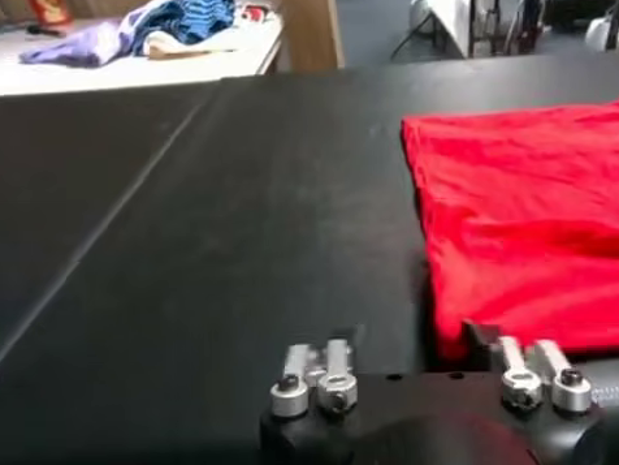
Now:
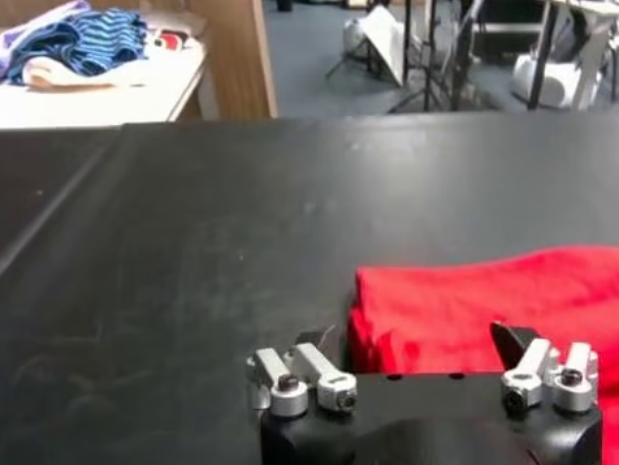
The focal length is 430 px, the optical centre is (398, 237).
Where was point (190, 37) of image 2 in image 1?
[270, 10]
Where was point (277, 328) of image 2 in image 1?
[347, 207]
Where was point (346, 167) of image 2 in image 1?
[406, 101]
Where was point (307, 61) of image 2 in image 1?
[375, 41]
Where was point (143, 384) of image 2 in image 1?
[250, 239]
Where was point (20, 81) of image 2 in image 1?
[141, 52]
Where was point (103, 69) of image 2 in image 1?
[202, 38]
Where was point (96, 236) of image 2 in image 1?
[209, 152]
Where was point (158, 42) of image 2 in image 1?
[244, 15]
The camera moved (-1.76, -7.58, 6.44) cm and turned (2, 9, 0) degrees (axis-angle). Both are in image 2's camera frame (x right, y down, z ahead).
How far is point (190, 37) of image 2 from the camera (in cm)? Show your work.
Match in image 1: (270, 10)
Lens distortion: small
Corrected for the turn = (270, 10) rotated by (-2, -9, 0) degrees = (195, 16)
Disparity in y = 16 - 37 = -21 px
Pixels from centre = 16 - 237 = -221 px
Depth = (focal length * move down - pixels from centre * move ahead) / disparity = (430 * (-7.58) - (-221) * 6.44) / (-21) = (-3259.4 - (-1423.24)) / (-21) = -1836.16 / (-21) = 87.4 cm
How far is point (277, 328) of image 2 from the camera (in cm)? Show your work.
Match in image 1: (347, 207)
Lens distortion: small
Corrected for the turn = (347, 207) rotated by (-2, -9, 0) degrees = (277, 221)
Disparity in y = 221 - 328 = -107 px
Pixels from centre = 221 - 237 = -16 px
Depth = (focal length * move down - pixels from centre * move ahead) / disparity = (430 * (-7.58) - (-16) * 6.44) / (-107) = (-3259.4 - (-103.04)) / (-107) = -3156.36 / (-107) = 29.5 cm
